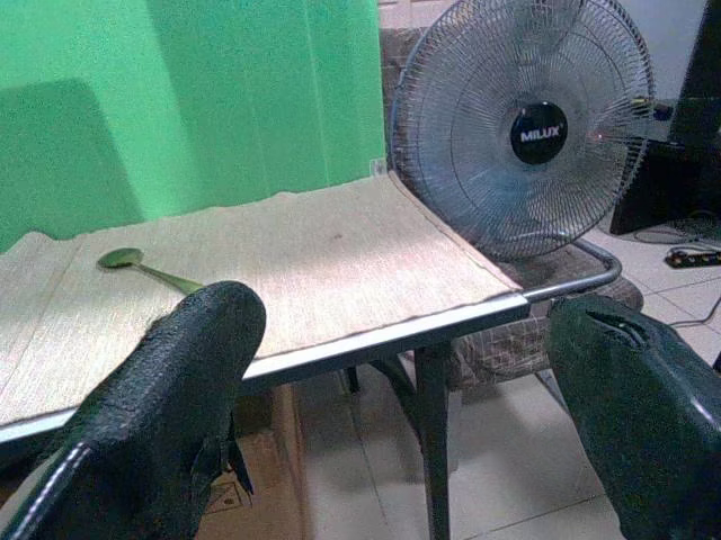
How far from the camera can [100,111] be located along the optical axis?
1.696 ft

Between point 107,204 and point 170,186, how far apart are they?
7.9cm

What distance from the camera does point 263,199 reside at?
61.0 cm

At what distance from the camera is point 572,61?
0.68 m

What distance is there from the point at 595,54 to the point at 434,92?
0.25 meters

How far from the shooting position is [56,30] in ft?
1.55

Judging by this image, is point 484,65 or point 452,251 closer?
point 452,251

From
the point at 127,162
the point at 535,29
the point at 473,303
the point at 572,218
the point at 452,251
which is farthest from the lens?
the point at 572,218

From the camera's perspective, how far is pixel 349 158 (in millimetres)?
608

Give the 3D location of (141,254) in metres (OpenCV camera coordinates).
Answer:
(-0.244, -0.018, 0.507)

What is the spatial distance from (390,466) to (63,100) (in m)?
0.86

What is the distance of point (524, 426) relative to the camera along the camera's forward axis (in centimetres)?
102.5

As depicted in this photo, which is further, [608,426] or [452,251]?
[452,251]

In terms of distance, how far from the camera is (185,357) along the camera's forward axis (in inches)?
2.74

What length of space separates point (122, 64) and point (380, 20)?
0.29 metres

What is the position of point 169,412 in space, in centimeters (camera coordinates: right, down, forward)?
(-2.6, 1.9, 6.3)

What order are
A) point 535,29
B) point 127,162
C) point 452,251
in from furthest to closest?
1. point 535,29
2. point 127,162
3. point 452,251

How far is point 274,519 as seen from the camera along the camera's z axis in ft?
2.02

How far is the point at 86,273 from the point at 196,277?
0.13m

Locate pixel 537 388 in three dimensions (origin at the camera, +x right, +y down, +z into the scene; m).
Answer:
(0.427, 0.286, 1.114)

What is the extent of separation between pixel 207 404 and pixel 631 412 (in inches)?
2.64

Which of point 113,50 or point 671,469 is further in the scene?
point 113,50

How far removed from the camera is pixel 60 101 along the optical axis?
0.50 metres
